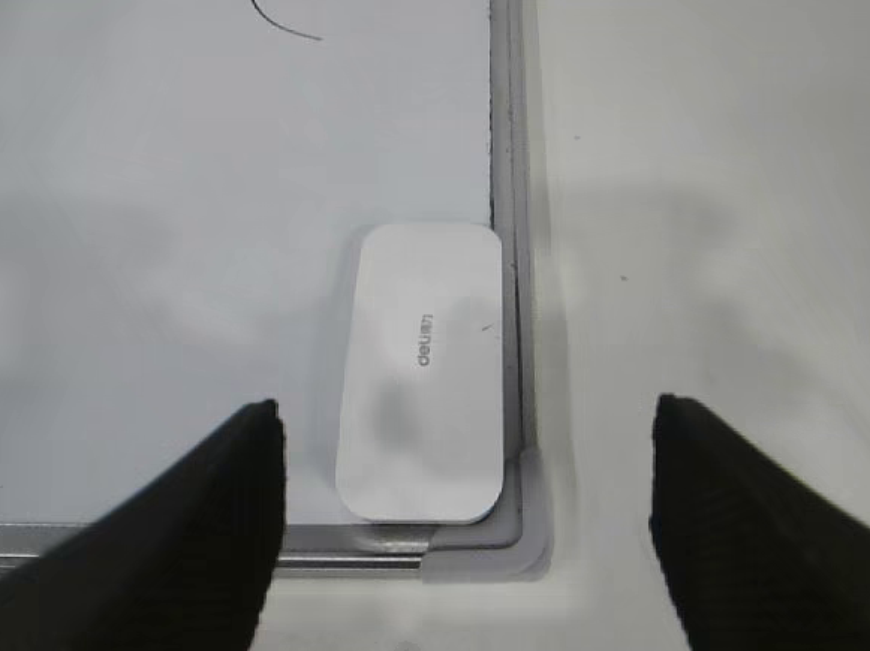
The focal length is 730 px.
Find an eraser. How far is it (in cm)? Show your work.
Pixel: (426, 395)
Edges: (344, 371), (500, 375)
Apparent size = sqrt((500 - 344)**2 + (375 - 371)**2) = 156 px
Actual size ~ 5.9 cm
Depth = focal length * actual size / apparent size = 730 * 5.9 / 156 = 27.6 cm
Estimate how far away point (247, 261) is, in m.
0.348
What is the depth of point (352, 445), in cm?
26.6
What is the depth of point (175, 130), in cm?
39.5
